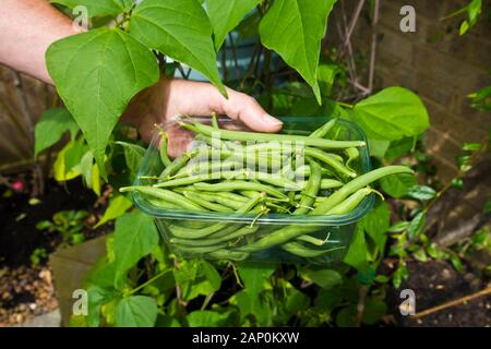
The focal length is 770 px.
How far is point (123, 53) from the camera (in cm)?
55.6
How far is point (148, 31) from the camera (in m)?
0.569
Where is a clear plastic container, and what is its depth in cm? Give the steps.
Position in the image: (266, 221)
Opposite edges: (138, 206), (371, 204)
Size in pixels = sqrt((371 - 138)^2 + (206 - 204)^2) = 233 px
Actual size: about 17.8 cm
Distance from the camera = focal length * actual size / size in pixels = 770 * 17.8 / 233 = 58.8 cm
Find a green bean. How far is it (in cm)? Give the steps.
Position in the image: (273, 137)
Opposite edges: (181, 124), (364, 144)
Size in pixels = sqrt((364 - 181)^2 + (144 - 124)^2) = 184 px
Actual size: about 15.2 cm
Distance from the camera = focal length * actual size / size in pixels = 770 * 15.2 / 184 = 63.6 cm
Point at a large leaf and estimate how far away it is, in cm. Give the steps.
Position in the image: (99, 80)
Opposite edges: (103, 177), (105, 28)
Size in pixels = sqrt((105 - 103)^2 + (177 - 28)^2) = 149 px
Actual size: about 10.6 cm
Distance from the camera = focal length * actual size / size in pixels = 770 * 10.6 / 149 = 54.8 cm
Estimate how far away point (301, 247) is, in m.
0.591
